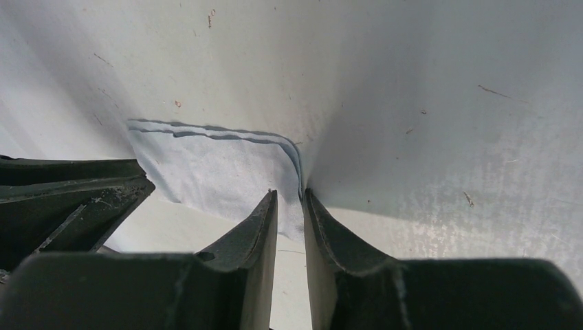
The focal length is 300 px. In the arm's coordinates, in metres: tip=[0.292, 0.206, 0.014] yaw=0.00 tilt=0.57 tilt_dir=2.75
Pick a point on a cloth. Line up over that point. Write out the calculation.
Cloth: at (213, 168)
Going straight down, the gripper lands at: (295, 193)
Gap right in the image ≈ -0.057 m
Gap up in the image ≈ -0.006 m, after correcting for the viewing angle (in raw pixels, the point is above the landing spot)
Image right, in the arm's axes = (cos(yaw), sin(yaw)) = (cos(0.00), sin(0.00)) = (1.000, 0.000)
Image up, in the arm's axes = (-sin(yaw), cos(yaw)) = (0.000, 1.000)
Move = gap right × image right + gap up × image up = -0.057 × (1.000, 0.000) + (-0.006) × (0.000, 1.000) = (-0.057, -0.006) m
New position = tip + move = (0.292, 0.206) + (-0.057, -0.006) = (0.235, 0.200) m
Length of the move = √((-0.057)² + (-0.006)²) = 0.057 m
Lined up before the move (within 0.02 m)? 0.057 ≥ 0.02, so no
